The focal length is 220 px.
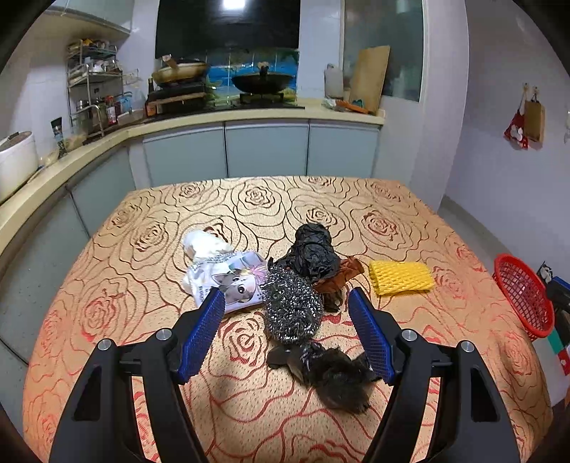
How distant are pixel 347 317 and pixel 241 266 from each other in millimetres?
113

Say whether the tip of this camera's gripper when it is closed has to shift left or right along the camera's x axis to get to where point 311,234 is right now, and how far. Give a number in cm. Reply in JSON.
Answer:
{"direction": "right", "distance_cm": 2.5}

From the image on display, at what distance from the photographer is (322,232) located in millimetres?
200

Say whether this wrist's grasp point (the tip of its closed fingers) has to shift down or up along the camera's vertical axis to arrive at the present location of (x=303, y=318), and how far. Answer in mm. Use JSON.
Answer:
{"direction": "down", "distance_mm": 21}

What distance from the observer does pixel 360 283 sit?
0.23m

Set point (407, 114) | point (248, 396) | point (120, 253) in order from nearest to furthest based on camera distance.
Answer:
point (248, 396)
point (120, 253)
point (407, 114)

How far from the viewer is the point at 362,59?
34.12 inches

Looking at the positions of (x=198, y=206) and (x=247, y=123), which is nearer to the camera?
(x=198, y=206)

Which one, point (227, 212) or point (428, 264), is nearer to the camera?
point (428, 264)

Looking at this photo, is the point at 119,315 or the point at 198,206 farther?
the point at 198,206

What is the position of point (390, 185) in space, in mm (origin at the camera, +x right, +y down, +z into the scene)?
(244, -118, 457)

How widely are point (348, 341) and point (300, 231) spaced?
0.11 metres

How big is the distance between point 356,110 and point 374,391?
44.79 inches

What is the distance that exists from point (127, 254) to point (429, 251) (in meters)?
0.44

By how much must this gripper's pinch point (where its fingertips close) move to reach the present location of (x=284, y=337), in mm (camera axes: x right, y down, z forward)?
(0, 35, 12)

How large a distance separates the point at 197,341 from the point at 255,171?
93.2cm

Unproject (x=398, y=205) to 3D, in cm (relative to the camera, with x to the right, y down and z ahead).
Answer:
(22.2, -6.1, 38.4)

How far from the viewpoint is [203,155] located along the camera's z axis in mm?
840

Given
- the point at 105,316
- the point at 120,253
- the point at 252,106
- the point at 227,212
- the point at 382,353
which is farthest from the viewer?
the point at 252,106

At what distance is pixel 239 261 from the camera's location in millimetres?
205

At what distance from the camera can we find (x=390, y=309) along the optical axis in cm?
20.3

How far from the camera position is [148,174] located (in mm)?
814

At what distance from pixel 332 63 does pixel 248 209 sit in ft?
4.67

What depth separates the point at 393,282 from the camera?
0.697 ft

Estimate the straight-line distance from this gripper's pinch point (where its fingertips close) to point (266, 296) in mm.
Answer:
29

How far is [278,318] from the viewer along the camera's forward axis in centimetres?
14.4

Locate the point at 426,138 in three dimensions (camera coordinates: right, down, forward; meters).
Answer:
(0.594, -0.412, 0.715)
